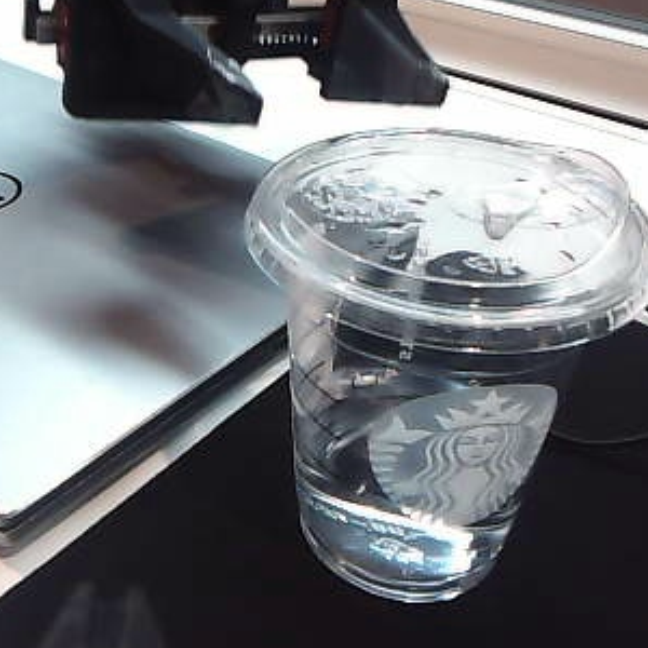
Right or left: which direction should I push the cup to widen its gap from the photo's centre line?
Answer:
Right
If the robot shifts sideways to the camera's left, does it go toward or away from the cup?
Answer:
Away from
